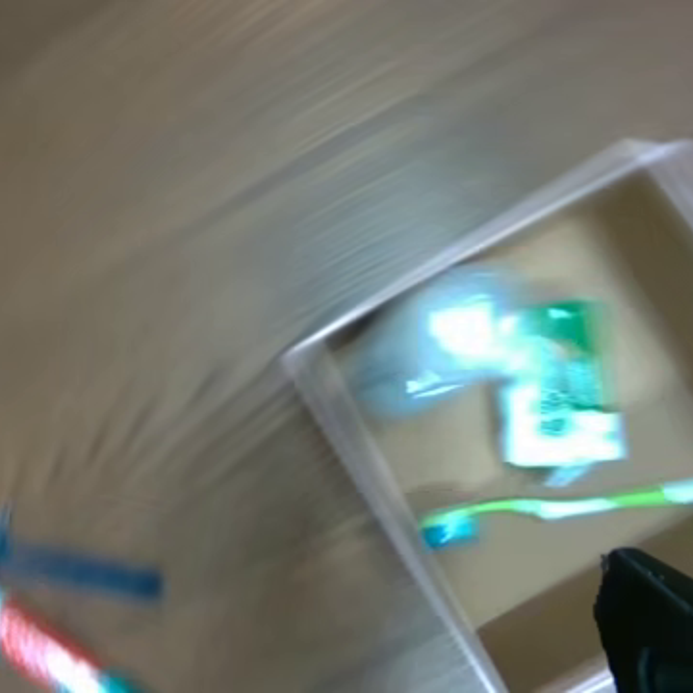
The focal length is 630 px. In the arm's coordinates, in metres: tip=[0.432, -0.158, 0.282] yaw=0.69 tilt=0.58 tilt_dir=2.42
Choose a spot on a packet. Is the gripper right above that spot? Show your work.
Packet: at (555, 385)
Spot straight below the gripper: (345, 457)
Error right in the picture ~ 0.122 m
Error up in the picture ~ 0.044 m
Picture right, in the arm's axes = (cos(yaw), sin(yaw)) = (cos(0.69), sin(0.69)) = (0.771, 0.637)
Picture up, in the arm's axes = (-sin(yaw), cos(yaw)) = (-0.637, 0.771)
Move = error right * picture right + error up * picture up = 0.122 * (0.771, 0.637) + 0.044 * (-0.637, 0.771) = (0.066, 0.112) m
New position = tip + move = (0.432, -0.158) + (0.066, 0.112) = (0.498, -0.046) m
Length of the move = sqrt(0.066**2 + 0.112**2) = 0.130 m
Lined up (within 0.02 m)? 0.130 >= 0.02, so no
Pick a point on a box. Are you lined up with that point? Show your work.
Box: at (341, 416)
Spot straight below the gripper: (345, 457)
Error right in the picture ~ -0.002 m
Error up in the picture ~ 0.025 m
Picture right, in the arm's axes = (cos(yaw), sin(yaw)) = (cos(0.69), sin(0.69)) = (0.771, 0.637)
Picture up, in the arm's axes = (-sin(yaw), cos(yaw)) = (-0.637, 0.771)
Move = error right * picture right + error up * picture up = -0.002 * (0.771, 0.637) + 0.025 * (-0.637, 0.771) = (-0.017, 0.018) m
New position = tip + move = (0.432, -0.158) + (-0.017, 0.018) = (0.415, -0.140) m
Length of the move = sqrt((-0.017)**2 + 0.018**2) = 0.025 m
Lined up (within 0.02 m)? 0.025 >= 0.02, so no
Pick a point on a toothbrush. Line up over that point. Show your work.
Toothbrush: at (584, 505)
Spot straight below the gripper: (345, 457)
Error right in the picture ~ 0.140 m
Error up in the picture ~ -0.026 m
Picture right, in the arm's axes = (cos(yaw), sin(yaw)) = (cos(0.69), sin(0.69)) = (0.771, 0.637)
Picture up, in the arm's axes = (-sin(yaw), cos(yaw)) = (-0.637, 0.771)
Move = error right * picture right + error up * picture up = 0.140 * (0.771, 0.637) + (-0.026) * (-0.637, 0.771) = (0.125, 0.069) m
New position = tip + move = (0.432, -0.158) + (0.125, 0.069) = (0.557, -0.089) m
Length of the move = sqrt(0.125**2 + 0.069**2) = 0.143 m
Already lined up (within 0.02 m)? 0.143 >= 0.02, so no
